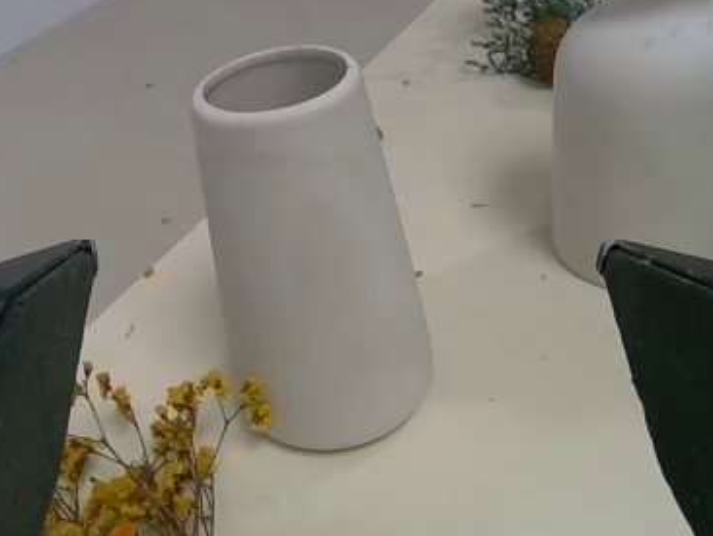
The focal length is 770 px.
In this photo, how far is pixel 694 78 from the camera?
0.935 ft

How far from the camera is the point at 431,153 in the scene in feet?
1.51

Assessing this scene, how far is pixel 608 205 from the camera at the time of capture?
12.63 inches

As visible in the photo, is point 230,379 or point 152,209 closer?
point 230,379

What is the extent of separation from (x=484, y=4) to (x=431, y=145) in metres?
0.23

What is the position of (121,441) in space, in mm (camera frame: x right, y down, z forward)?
(-96, 71, 312)

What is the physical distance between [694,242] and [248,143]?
19.4cm

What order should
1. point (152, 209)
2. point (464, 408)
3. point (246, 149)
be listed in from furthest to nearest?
point (152, 209), point (464, 408), point (246, 149)

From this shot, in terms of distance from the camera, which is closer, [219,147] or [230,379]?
[219,147]

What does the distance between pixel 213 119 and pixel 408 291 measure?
0.337 feet

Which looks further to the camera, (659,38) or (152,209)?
(152,209)

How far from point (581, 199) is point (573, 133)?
0.097 feet

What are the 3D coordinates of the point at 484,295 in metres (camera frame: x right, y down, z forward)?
(0.057, 0.012, 0.360)

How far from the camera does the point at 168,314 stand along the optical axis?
369mm

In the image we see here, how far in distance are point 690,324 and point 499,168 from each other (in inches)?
14.09

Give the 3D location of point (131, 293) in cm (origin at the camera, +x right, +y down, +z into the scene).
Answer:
(-11.5, 1.3, 38.7)

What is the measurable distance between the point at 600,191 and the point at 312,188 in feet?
0.45

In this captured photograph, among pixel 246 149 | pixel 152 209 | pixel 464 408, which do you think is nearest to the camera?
pixel 246 149

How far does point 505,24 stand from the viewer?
590 mm

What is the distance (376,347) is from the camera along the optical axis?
283 millimetres

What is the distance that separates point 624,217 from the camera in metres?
0.32

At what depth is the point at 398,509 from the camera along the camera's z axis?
280 mm

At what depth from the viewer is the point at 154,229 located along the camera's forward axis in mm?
434
